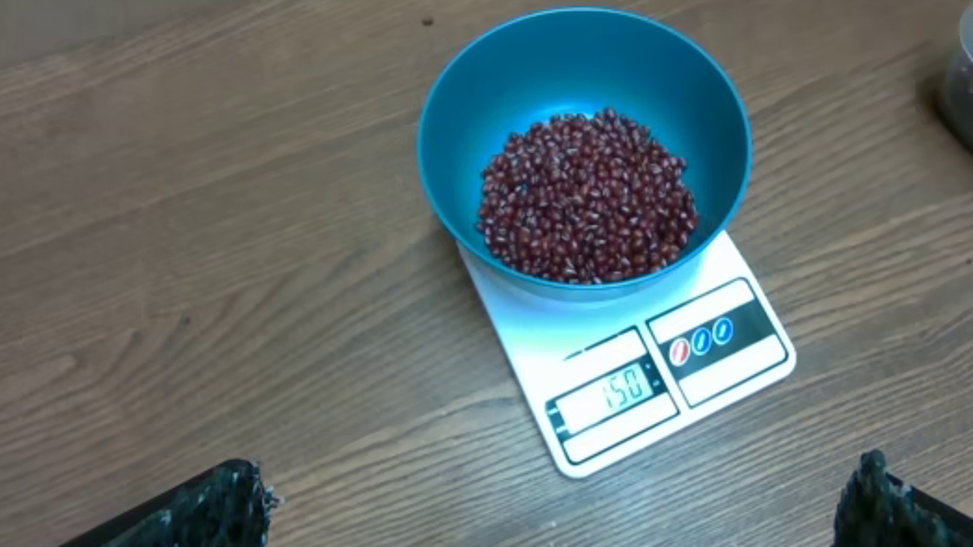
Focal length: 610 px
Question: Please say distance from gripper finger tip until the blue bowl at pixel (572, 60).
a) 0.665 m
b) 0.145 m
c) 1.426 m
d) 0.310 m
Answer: d)

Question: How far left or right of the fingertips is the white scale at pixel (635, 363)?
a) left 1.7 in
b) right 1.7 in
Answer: b)

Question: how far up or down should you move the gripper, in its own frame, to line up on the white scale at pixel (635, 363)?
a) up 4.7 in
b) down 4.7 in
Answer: b)

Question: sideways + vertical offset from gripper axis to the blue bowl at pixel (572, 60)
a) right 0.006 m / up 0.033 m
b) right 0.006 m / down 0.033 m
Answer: a)

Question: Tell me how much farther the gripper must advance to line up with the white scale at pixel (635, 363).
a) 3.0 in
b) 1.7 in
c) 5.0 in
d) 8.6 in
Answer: d)

